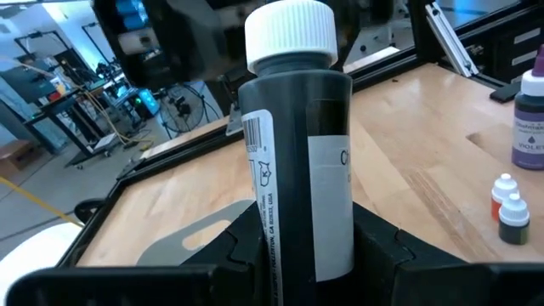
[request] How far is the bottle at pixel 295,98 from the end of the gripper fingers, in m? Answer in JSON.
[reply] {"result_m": 0.051}
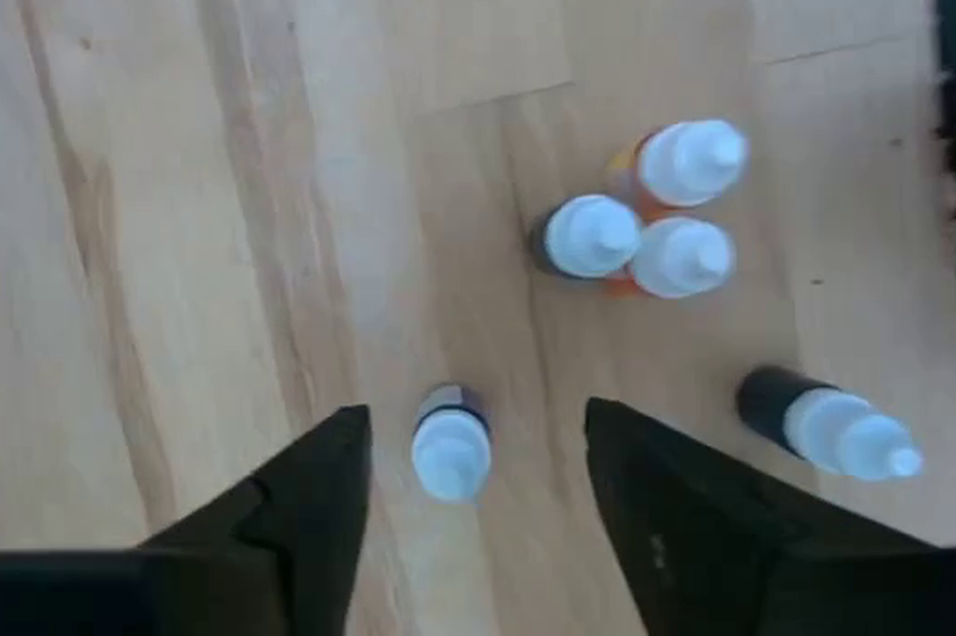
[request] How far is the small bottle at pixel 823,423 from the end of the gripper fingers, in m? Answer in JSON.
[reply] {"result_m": 0.079}
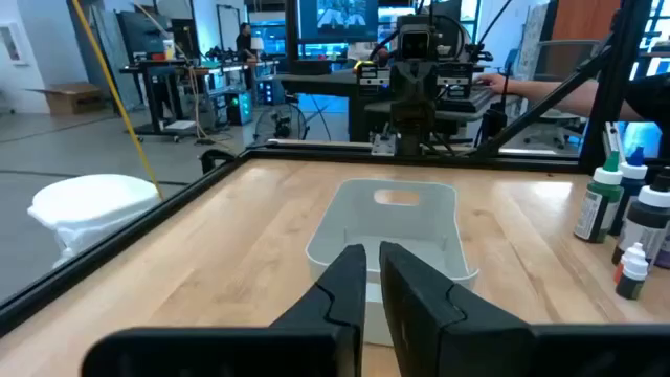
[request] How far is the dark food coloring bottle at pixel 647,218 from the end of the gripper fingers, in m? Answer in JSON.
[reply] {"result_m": 0.400}
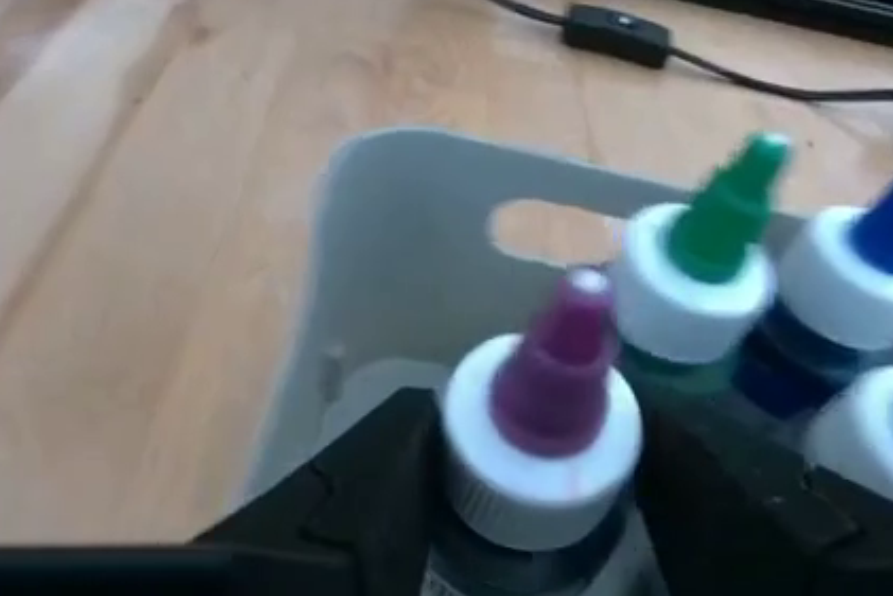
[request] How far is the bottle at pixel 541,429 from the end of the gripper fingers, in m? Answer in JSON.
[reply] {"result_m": 0.023}
